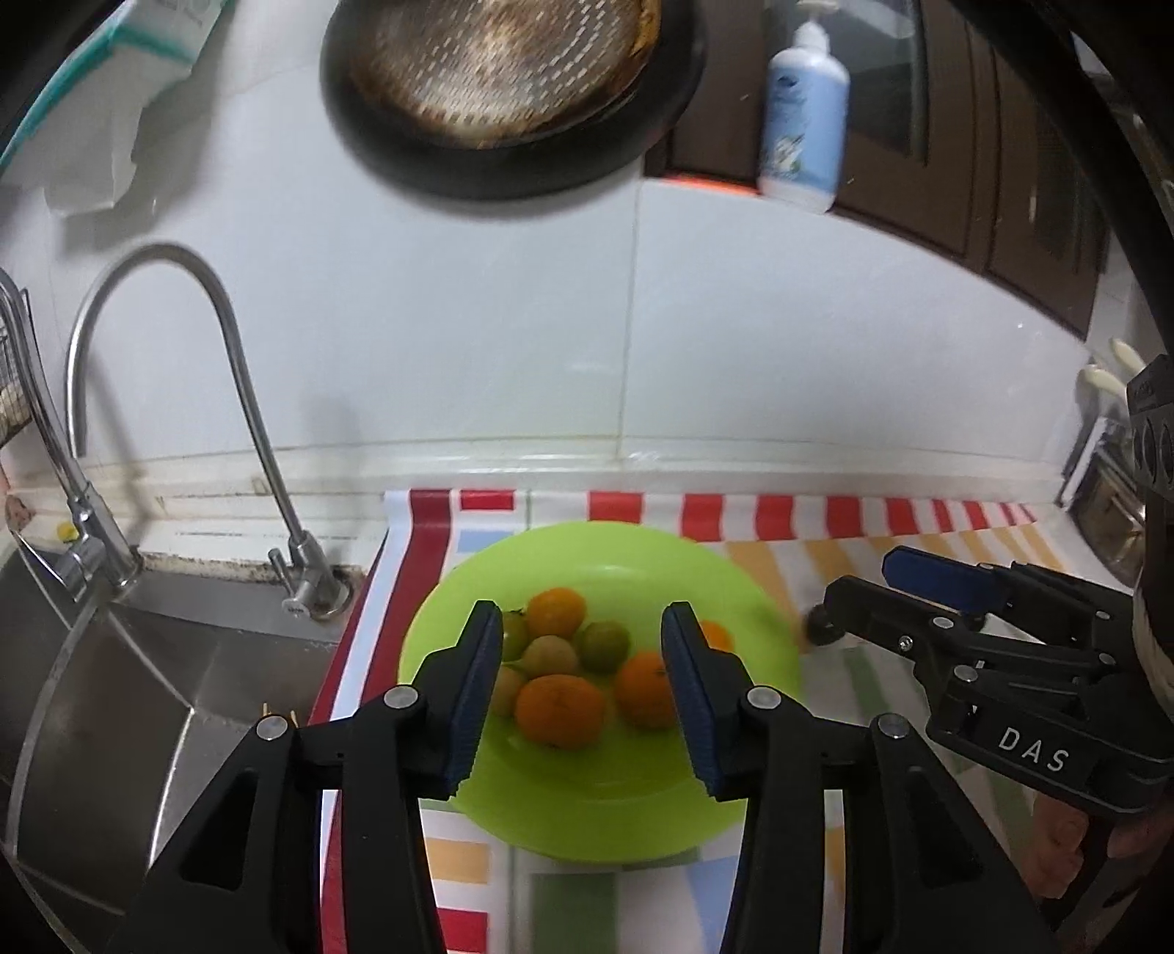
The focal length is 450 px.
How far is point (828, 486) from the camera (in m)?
0.348
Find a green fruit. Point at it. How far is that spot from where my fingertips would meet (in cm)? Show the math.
Where the fingertips would meet: pixel (581, 615), depth: about 13.1 cm
Green fruit: pixel (605, 643), depth: about 22.8 cm
Ahead = object depth - fingertip depth = 22.8 - 13.1 = 9.7 cm
Right of the fingertips: about 1.3 cm
Down from the fingertips: about 4.2 cm
Distance = sqrt(ahead^2 + right^2 + down^2) = sqrt(9.7^2 + 1.3^2 + 4.2^2) = 10.6 cm
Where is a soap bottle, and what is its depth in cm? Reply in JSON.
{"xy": [797, 153], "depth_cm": 21.2}
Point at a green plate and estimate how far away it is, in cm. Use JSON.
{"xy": [621, 800], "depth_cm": 17.2}
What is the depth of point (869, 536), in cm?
33.9
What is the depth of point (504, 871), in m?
0.147
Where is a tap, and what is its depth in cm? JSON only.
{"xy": [315, 591], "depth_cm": 25.2}
